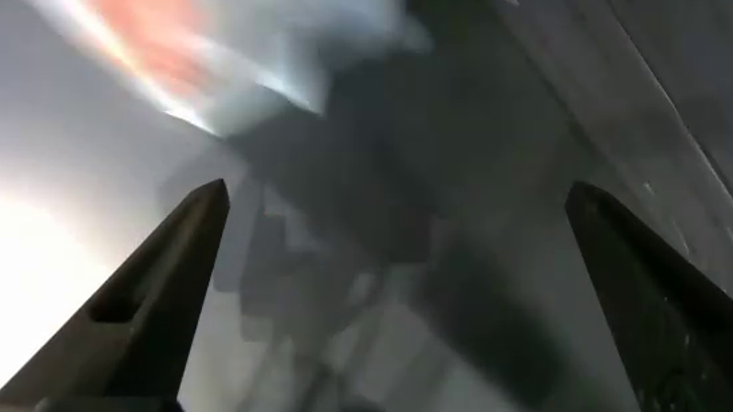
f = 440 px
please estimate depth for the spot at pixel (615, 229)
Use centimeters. Roughly 10 centimeters
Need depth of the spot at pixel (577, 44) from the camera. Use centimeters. Roughly 23 centimeters
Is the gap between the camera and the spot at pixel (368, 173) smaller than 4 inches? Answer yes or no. No
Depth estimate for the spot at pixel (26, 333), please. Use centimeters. Roughly 16 centimeters
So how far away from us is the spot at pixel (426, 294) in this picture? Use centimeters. Roughly 22 centimeters
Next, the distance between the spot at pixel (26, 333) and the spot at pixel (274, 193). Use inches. Roughly 4 inches
